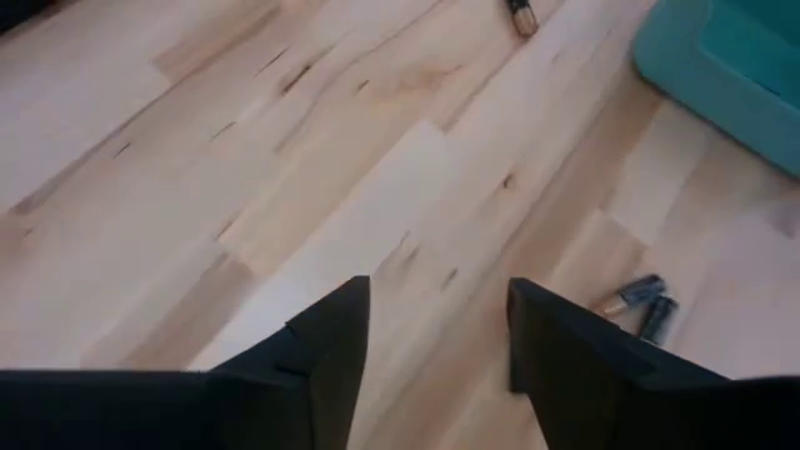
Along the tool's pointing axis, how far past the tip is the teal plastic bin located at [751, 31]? 29.1 cm
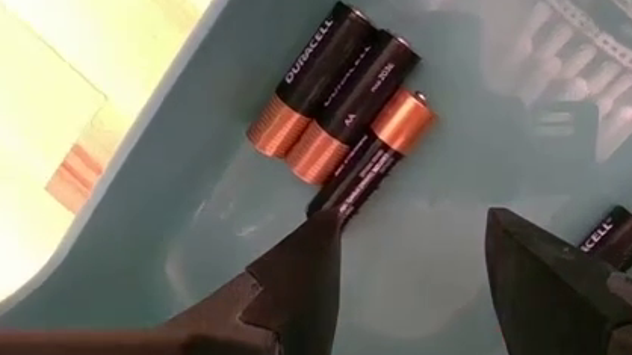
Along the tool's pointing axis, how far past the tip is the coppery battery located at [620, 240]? 2.6 cm
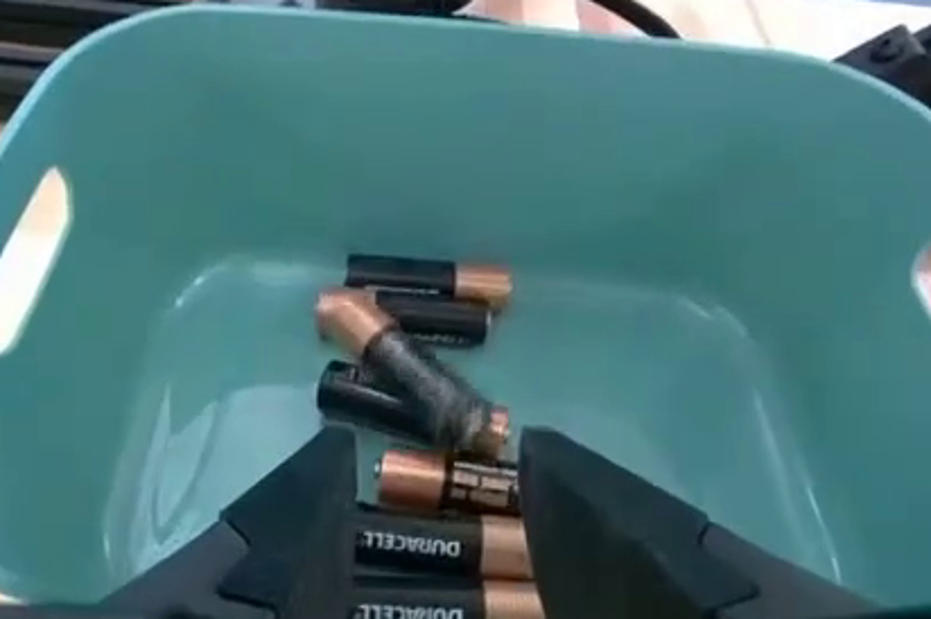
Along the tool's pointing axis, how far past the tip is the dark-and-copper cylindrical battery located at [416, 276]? 11.3 cm
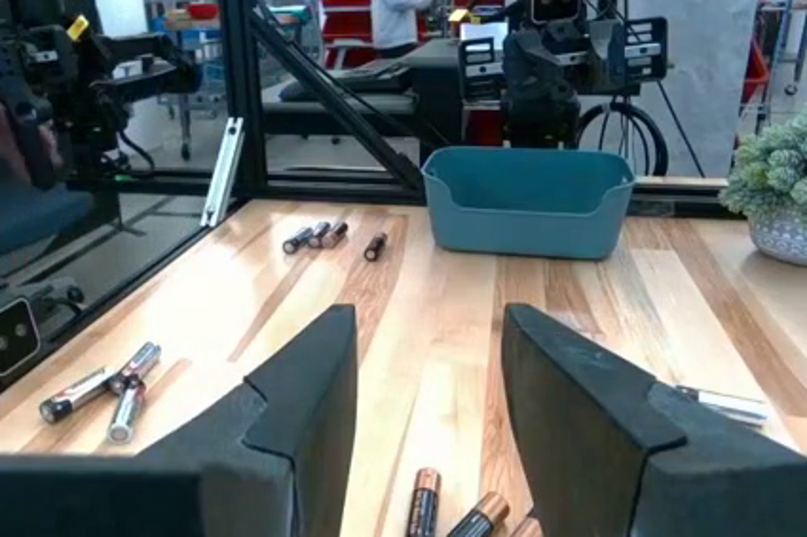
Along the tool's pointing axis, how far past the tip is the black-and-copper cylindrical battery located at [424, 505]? 13.7 cm
